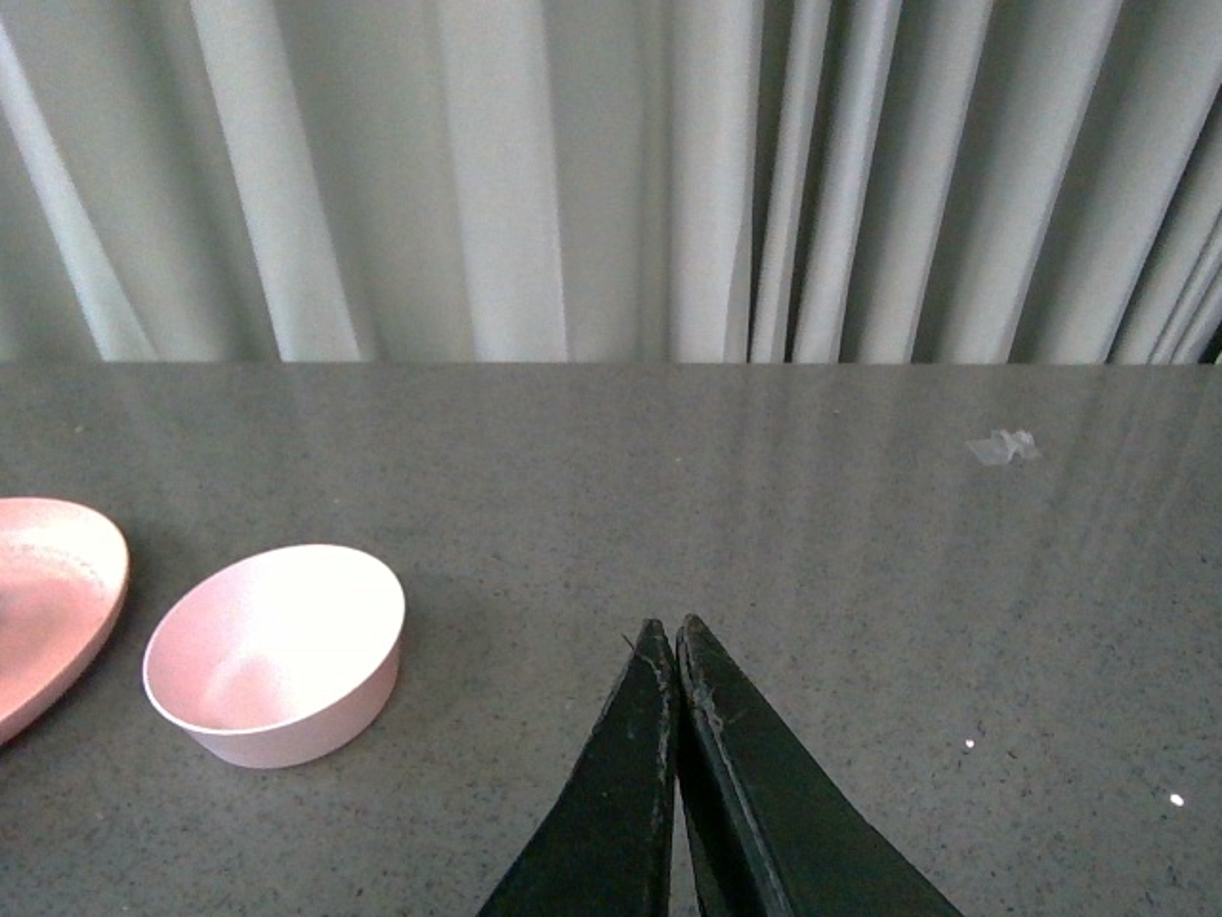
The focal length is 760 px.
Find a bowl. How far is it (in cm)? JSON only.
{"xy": [273, 660], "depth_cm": 39.6}
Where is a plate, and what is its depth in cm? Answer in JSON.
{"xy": [65, 564], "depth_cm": 45.7}
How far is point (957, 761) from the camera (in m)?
0.35
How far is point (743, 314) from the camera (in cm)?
66.9
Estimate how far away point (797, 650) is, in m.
0.41
